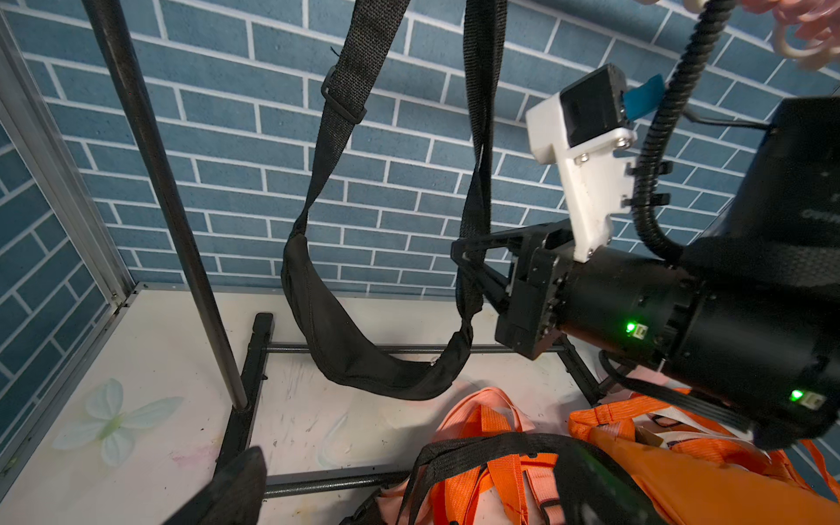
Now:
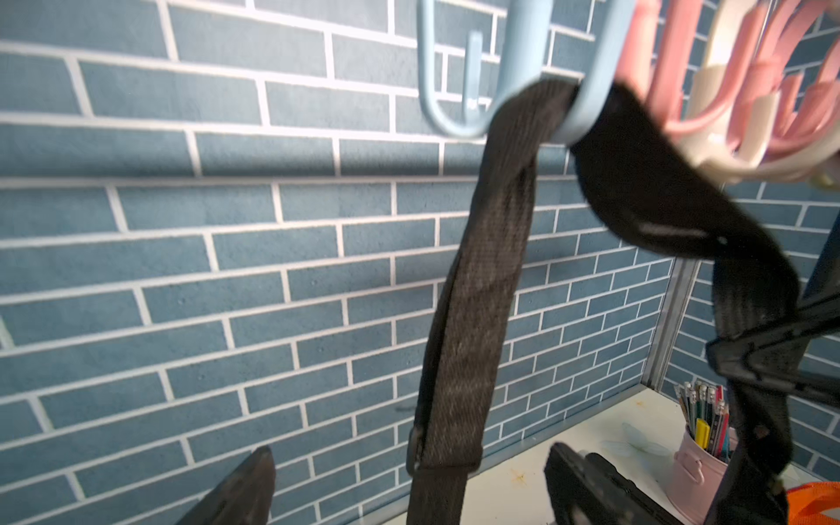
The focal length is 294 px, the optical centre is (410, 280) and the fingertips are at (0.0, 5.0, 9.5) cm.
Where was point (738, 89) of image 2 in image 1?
out of view
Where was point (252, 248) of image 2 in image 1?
[336, 16]
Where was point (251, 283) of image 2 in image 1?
[329, 51]
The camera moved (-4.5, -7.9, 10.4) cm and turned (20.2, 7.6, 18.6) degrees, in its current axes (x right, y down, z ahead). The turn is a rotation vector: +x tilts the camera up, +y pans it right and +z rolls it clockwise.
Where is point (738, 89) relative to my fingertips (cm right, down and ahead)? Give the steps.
Match in image 1: out of view, so can't triangulate
Estimated depth ≈ 11.3 cm
Right of the camera ≈ 12.6 cm
Down from the camera ≈ -6.9 cm
From the fingertips = (right, down, depth) - fingertips = (12.6, -6.9, 11.3) - (0.0, 5.0, 9.5) = (12.6, -11.9, 1.8) cm
Between the fingers? no
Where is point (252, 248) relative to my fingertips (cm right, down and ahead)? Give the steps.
Match in image 1: (336, 16)
Lens distortion: small, but non-square pixels can throw off triangulation
Estimated depth ≈ 29.4 cm
Right of the camera ≈ -15.8 cm
Down from the camera ≈ -3.0 cm
From the fingertips = (right, down, depth) - fingertips = (-15.8, -3.0, 29.4) - (0.0, 5.0, 9.5) = (-15.8, -8.0, 19.9) cm
Between the fingers? no
